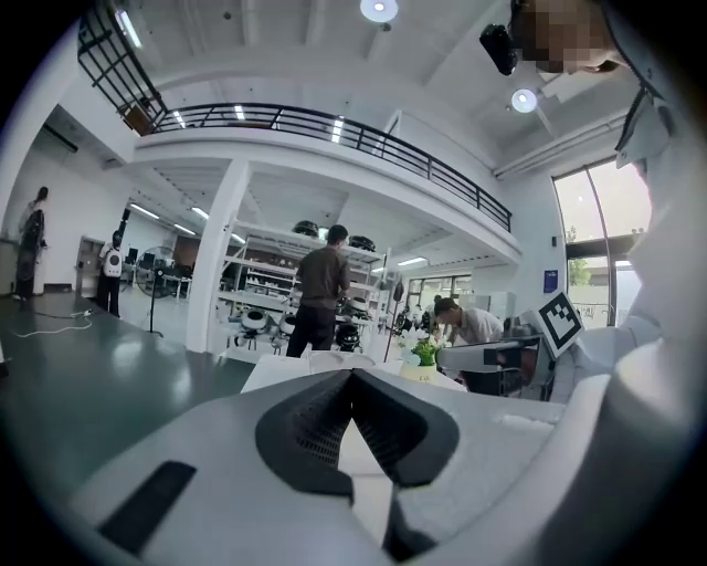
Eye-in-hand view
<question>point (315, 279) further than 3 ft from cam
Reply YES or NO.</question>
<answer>YES</answer>
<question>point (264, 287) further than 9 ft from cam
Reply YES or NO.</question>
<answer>YES</answer>
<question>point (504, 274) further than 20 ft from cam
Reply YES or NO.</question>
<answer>NO</answer>
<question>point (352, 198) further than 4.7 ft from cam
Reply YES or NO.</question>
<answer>YES</answer>
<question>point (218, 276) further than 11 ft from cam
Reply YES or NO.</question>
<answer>NO</answer>
